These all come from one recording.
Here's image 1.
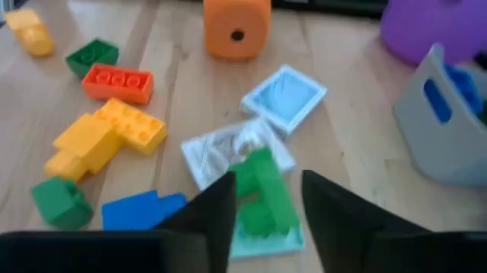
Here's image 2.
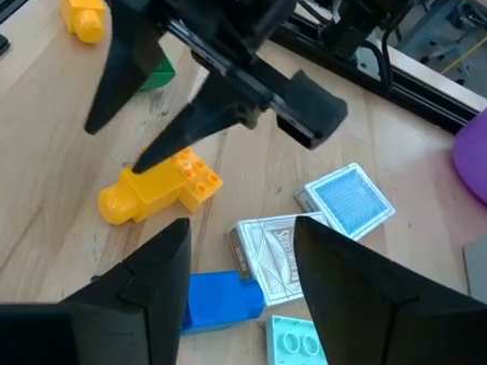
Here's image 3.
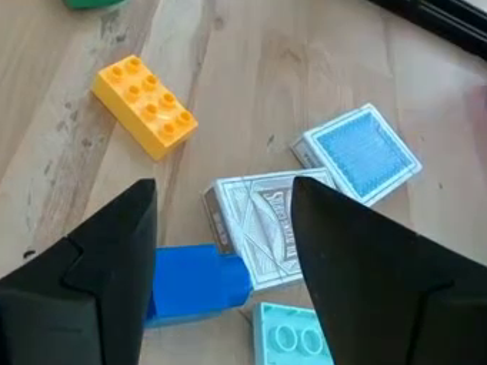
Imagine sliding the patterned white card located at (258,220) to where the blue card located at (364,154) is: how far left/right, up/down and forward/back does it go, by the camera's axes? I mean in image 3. right 8.9 cm; up 3.2 cm; forward 6.7 cm
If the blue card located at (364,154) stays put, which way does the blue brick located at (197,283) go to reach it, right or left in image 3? right
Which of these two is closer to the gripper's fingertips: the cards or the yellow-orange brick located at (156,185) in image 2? the yellow-orange brick
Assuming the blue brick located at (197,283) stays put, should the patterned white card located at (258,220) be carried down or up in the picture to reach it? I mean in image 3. down
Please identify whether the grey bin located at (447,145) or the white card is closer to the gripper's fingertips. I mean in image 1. the white card
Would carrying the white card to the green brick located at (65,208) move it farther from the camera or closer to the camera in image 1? closer
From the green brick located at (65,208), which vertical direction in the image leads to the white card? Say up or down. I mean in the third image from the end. up
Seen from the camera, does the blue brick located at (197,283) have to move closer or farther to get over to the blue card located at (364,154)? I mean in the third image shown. farther
